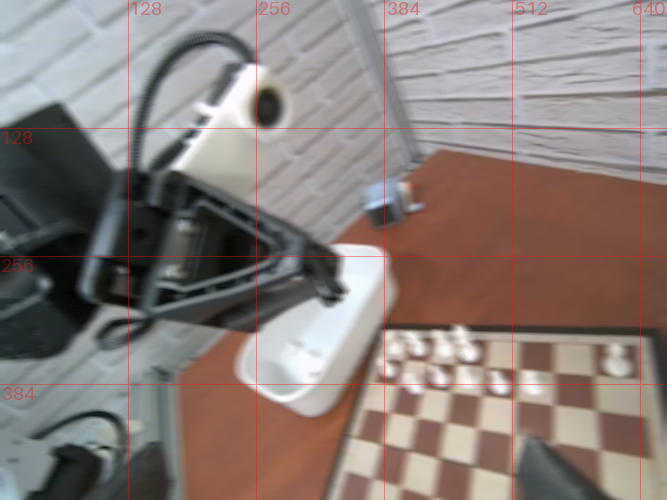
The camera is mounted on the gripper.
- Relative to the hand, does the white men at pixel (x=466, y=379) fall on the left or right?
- Right.
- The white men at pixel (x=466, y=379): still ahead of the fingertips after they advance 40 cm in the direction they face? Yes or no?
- No.
